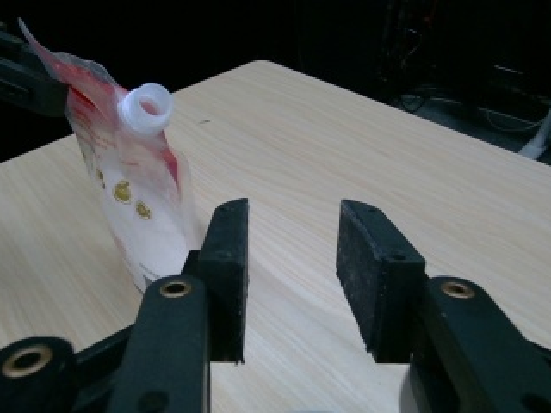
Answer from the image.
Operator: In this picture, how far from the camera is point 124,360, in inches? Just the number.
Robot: 2.0
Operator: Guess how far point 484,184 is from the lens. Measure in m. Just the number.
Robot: 0.424
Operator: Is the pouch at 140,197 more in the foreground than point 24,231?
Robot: yep
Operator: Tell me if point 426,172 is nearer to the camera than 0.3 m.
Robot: nope
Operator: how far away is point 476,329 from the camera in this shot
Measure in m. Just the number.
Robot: 0.059
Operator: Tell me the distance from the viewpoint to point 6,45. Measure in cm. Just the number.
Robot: 23.4
